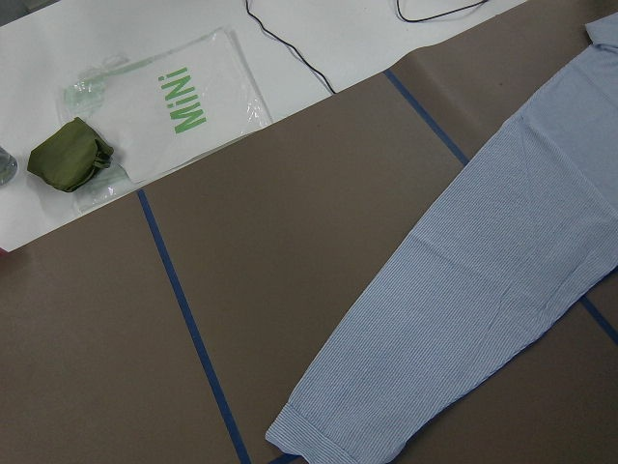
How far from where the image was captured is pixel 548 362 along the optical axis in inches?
18.44

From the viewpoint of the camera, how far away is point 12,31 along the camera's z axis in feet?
3.257

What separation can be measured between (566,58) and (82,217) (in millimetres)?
722

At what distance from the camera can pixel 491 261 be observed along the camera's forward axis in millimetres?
523

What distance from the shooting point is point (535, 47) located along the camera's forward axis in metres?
0.660

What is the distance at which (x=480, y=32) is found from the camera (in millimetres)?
685

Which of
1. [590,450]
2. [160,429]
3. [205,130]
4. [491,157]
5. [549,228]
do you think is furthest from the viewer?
[205,130]

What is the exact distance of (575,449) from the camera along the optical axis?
431 millimetres

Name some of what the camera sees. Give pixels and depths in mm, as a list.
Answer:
- green pouch (68, 159): 750 mm

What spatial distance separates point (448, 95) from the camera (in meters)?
0.638

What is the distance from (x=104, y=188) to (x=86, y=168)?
0.042m

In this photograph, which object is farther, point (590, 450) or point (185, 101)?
point (185, 101)

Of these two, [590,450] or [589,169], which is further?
[589,169]

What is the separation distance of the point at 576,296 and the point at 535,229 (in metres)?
0.088

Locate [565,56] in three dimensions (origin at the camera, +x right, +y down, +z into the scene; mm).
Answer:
(370, -257, 646)

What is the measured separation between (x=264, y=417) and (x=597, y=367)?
1.147ft

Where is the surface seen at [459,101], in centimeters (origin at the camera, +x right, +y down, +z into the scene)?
(21.0, -18.6, 63.1)

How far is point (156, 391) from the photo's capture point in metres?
0.503
